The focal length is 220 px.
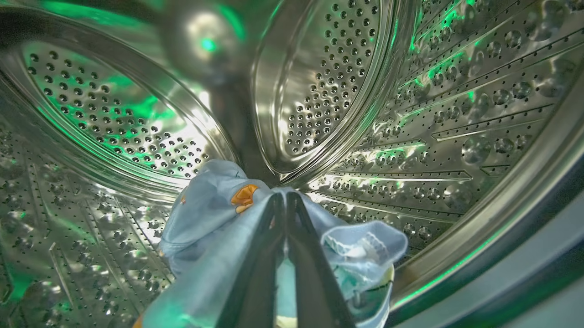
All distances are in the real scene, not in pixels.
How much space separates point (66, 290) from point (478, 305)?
354 millimetres

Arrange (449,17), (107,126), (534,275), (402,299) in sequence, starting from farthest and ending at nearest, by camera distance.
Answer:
(107,126) → (449,17) → (402,299) → (534,275)

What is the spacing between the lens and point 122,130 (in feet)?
1.122

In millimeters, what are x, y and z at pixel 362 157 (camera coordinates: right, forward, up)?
(113, 359, 2)

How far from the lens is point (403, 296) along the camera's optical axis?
0.467 ft

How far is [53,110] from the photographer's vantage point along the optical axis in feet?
0.981

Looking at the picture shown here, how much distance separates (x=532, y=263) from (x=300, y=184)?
333 mm

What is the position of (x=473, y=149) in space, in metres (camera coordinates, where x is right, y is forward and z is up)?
(0.183, 0.222, 0.010)

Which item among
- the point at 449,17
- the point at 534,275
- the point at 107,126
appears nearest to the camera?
the point at 534,275

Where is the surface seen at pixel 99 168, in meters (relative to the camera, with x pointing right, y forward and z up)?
(-0.299, 0.342, -0.014)

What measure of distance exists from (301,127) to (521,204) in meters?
0.309

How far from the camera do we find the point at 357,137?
1.260 ft

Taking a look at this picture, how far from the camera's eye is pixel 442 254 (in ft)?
0.455

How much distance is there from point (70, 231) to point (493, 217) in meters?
0.406

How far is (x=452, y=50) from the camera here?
243mm

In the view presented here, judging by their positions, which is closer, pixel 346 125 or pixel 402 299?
pixel 402 299

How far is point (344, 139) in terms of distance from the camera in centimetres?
39.3

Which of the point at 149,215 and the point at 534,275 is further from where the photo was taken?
the point at 149,215

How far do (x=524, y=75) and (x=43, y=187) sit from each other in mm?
528

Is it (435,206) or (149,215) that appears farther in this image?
(149,215)

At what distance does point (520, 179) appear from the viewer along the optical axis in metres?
0.109

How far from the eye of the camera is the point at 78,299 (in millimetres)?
222

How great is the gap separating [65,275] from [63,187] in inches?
4.78
